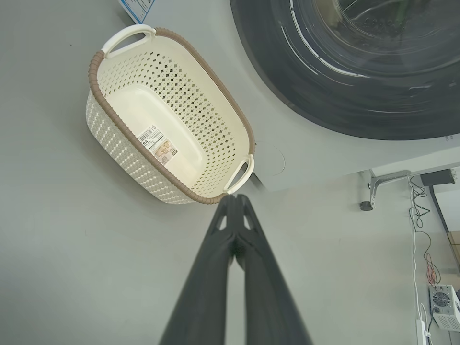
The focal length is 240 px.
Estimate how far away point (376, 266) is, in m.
1.12
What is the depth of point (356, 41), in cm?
37.5
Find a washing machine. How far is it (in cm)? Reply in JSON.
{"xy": [386, 86], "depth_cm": 35.9}
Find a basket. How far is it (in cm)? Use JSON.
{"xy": [169, 125], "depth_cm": 52.2}
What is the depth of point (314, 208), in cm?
86.0
